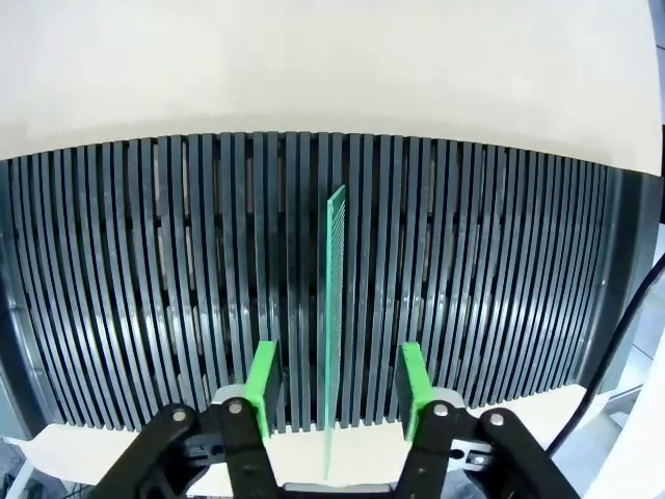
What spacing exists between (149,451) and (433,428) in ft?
0.251

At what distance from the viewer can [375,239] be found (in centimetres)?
19.9

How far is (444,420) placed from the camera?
0.096 metres

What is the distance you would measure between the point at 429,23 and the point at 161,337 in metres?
0.239

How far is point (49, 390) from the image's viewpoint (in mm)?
183

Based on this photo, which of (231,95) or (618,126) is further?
(618,126)

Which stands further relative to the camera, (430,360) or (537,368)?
(537,368)

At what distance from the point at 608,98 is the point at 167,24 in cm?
31.5

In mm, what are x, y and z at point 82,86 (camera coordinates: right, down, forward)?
(-143, -99, 162)

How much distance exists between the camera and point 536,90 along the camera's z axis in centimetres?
20.7

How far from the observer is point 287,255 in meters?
0.189

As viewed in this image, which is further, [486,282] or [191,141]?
[486,282]

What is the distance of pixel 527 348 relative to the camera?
235mm

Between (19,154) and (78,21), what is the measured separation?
0.089 m

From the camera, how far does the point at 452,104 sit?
20.1cm

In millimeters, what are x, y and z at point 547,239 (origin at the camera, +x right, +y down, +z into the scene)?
(140, -13, 215)

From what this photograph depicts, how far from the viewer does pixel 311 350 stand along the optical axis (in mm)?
210

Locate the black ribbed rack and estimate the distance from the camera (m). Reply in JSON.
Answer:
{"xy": [157, 259], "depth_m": 0.178}
